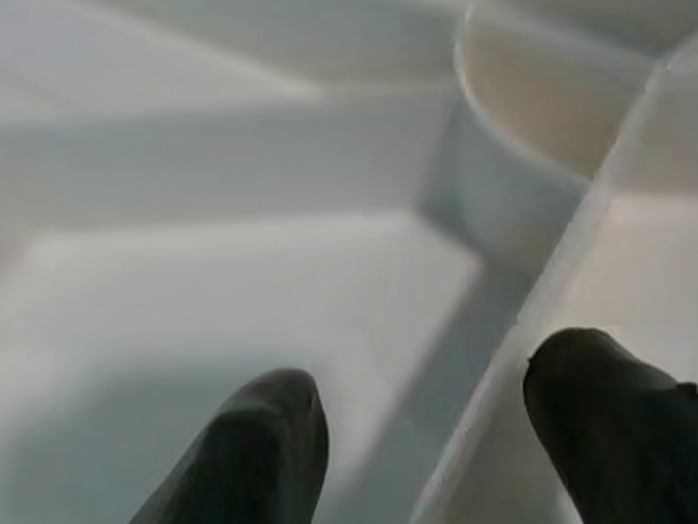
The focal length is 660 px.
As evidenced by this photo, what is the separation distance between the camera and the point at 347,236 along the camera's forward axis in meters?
0.166

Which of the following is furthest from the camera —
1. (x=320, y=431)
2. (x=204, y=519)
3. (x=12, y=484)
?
(x=12, y=484)

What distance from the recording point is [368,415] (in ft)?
0.424

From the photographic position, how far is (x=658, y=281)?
0.132 metres

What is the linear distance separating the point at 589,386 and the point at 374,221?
90mm

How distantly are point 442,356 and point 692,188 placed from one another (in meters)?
0.068

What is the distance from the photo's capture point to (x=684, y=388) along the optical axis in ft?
0.245

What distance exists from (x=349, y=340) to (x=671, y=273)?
7.0 centimetres

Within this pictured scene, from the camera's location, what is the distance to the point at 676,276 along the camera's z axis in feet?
0.435

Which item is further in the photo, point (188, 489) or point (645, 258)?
point (645, 258)

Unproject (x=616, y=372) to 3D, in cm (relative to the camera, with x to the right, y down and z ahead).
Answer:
(3.4, 1.4, 8.1)

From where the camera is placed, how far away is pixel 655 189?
14.5 centimetres

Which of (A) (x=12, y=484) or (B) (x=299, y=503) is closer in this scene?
(B) (x=299, y=503)

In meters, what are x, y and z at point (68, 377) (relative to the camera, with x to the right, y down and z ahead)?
(-0.066, 0.027, 0.152)

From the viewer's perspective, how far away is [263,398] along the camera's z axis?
0.279 ft

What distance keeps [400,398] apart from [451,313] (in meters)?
0.025

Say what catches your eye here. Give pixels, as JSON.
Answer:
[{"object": "round white socket", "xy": [541, 140]}, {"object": "thin white rib", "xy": [493, 446]}]

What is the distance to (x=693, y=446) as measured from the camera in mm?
65
